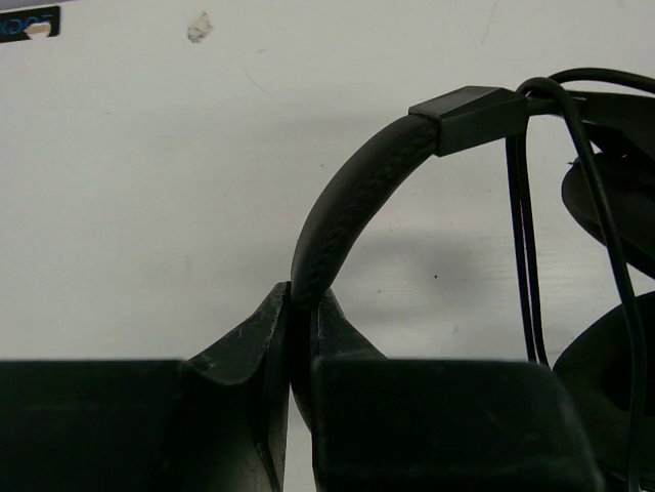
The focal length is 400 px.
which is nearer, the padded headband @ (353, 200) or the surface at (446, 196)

the padded headband @ (353, 200)

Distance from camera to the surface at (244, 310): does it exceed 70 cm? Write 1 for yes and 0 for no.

0

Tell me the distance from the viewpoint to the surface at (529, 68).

roughly 34.4 cm

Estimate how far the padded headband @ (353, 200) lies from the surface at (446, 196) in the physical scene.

roughly 25.1 cm

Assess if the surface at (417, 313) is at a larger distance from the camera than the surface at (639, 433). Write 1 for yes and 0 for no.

1

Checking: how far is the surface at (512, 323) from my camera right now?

roughly 32.2 cm

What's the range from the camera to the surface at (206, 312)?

roughly 35.8 cm

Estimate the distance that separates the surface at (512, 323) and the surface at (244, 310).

roughly 22.4 cm

